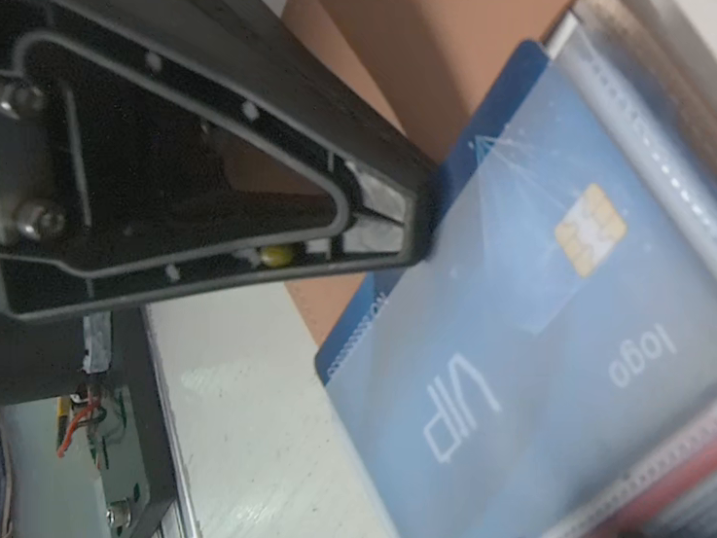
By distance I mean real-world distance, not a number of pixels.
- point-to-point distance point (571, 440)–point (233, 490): 159 millimeters
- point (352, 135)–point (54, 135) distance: 55 millimeters
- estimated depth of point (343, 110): 118 millimeters
